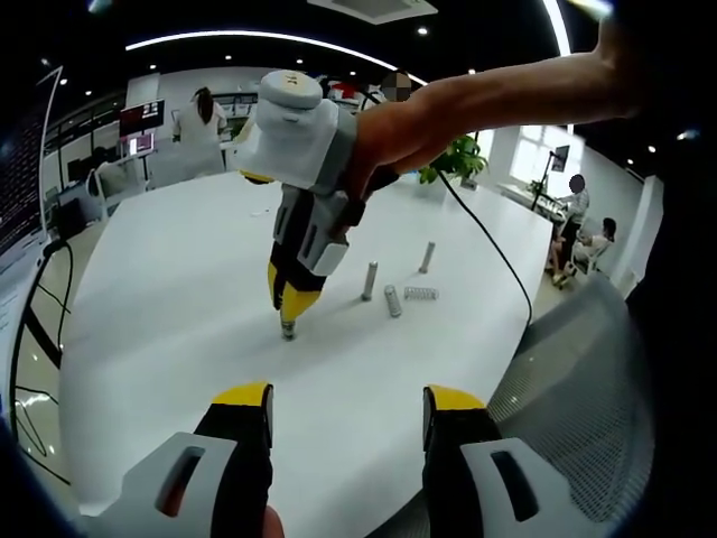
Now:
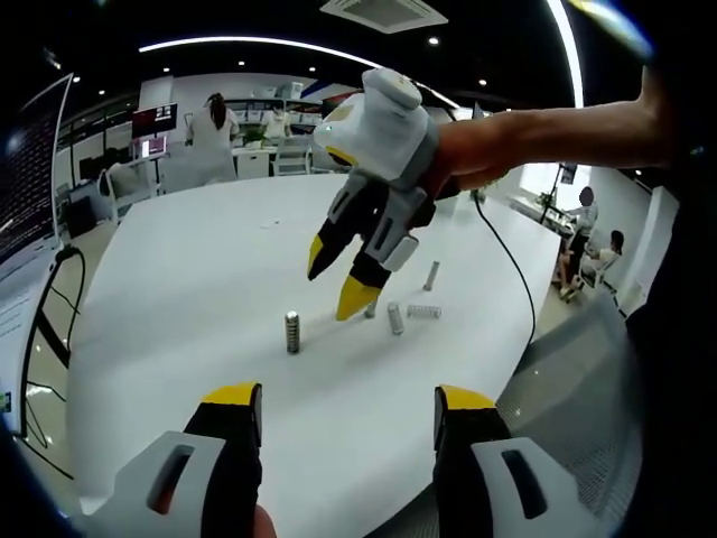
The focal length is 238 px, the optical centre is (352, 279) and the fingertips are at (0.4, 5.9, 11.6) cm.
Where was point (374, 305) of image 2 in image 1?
[370, 289]
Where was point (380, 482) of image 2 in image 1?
[380, 473]
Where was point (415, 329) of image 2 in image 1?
[413, 312]
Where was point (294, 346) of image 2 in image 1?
[288, 333]
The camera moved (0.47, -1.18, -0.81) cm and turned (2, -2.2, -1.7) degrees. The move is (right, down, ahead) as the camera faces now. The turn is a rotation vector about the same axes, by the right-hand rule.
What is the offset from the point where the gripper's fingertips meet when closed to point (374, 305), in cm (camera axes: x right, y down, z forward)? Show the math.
Same point in image 1: (370, 289)
Lens distortion: small
Corrected for the turn = (370, 289) rotated by (-2, 2.2, 1.7) degrees = (379, 298)
Disparity in y = 298 − 305 = -7 px, too small to triangulate
Depth by eye ≈ 32.9 cm
Right of the camera = (x − centre x) × depth / focal length = (374 − 352) × 32.9 / 238 = 3.0 cm
Down from the camera = (y − centre y) × depth / focal length = (305 − 279) × 32.9 / 238 = 3.6 cm
Offset = (right, down, depth) − fingertips = (3.0, 3.6, 32.9) − (0.4, 5.9, 11.6) = (2.6, -2.3, 21.3) cm
Between the fingers? no
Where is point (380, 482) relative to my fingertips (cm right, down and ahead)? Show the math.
Same point in image 1: (380, 473)
Lens distortion: too large to triangulate
Depth by eye ≈ 15.4 cm
Right of the camera ≈ 2.5 cm
Down from the camera ≈ 18.2 cm
Offset = (right, down, depth) − fingertips = (2.5, 18.2, 15.4) − (0.4, 5.9, 11.6) = (2.1, 12.3, 3.8) cm
Between the fingers? no
